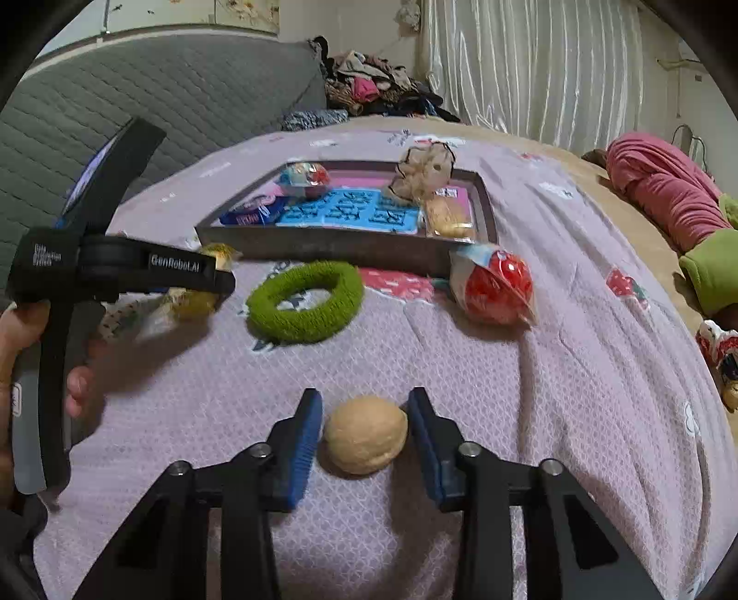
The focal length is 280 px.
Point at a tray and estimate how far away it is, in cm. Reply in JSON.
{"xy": [323, 249], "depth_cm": 24.0}
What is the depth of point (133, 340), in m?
0.171
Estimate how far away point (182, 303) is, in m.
0.181
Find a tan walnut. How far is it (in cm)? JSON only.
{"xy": [366, 434], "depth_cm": 9.9}
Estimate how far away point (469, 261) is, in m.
0.168
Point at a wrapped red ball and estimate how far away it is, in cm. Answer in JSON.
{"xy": [496, 289], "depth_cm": 15.4}
